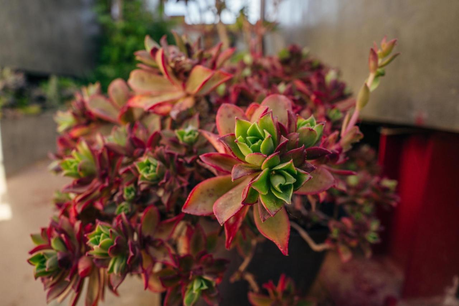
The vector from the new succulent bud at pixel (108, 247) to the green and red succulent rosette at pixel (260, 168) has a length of 141 mm.
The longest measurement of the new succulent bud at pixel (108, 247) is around 42 mm.
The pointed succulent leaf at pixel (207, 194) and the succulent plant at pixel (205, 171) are 79 mm apart.
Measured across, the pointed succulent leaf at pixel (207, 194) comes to 24 mm.
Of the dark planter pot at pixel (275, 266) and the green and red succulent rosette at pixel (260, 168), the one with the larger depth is the dark planter pot.
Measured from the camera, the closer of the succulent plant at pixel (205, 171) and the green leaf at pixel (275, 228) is the green leaf.
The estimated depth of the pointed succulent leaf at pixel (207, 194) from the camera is 304 mm.
